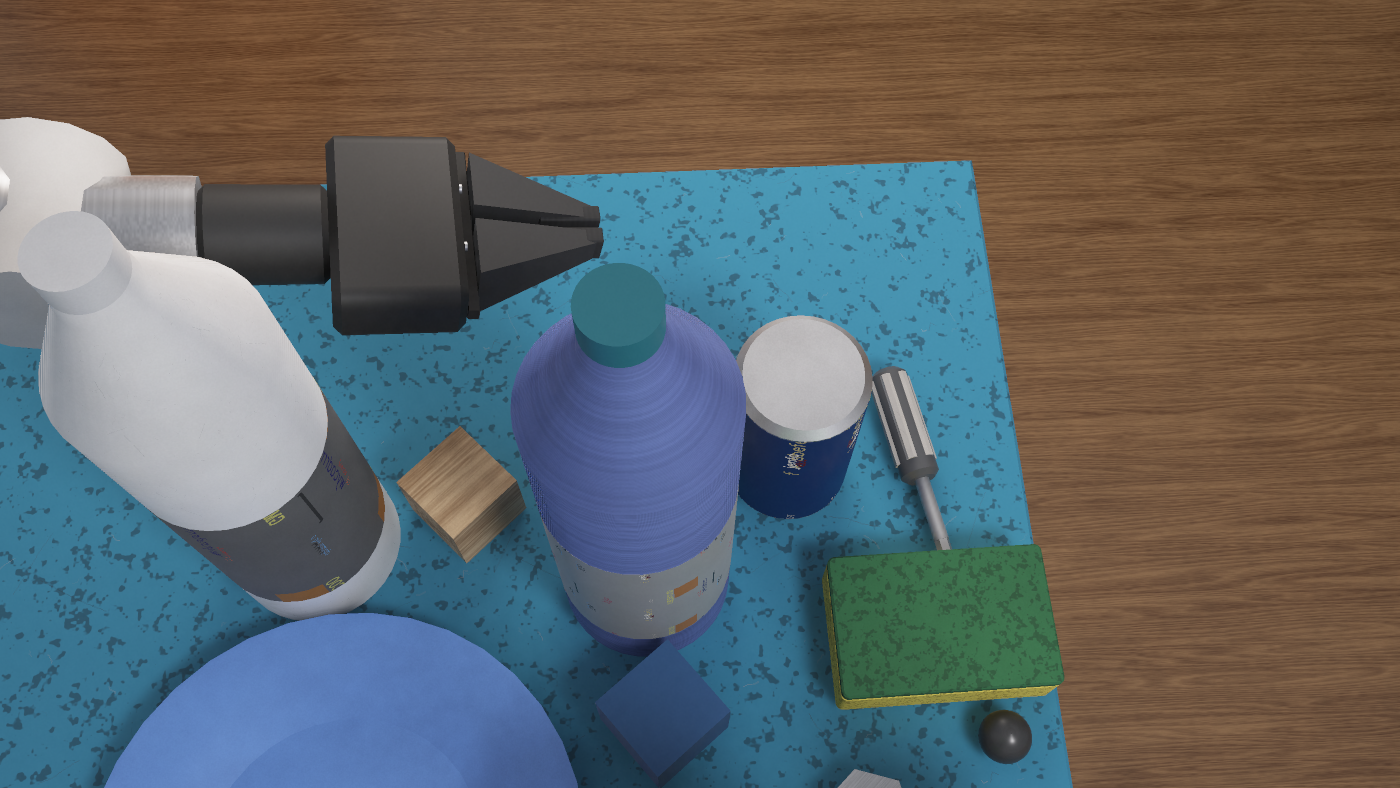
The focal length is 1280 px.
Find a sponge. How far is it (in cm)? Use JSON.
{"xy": [940, 626], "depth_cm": 64.7}
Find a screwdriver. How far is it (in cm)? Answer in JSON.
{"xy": [909, 442], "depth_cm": 69.9}
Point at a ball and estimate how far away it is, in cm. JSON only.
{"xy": [1005, 736], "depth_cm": 63.3}
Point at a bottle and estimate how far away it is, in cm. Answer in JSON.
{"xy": [207, 417], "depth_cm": 46.5}
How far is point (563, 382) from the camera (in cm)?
43.8
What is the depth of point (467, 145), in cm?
177.5
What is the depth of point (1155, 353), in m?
1.65
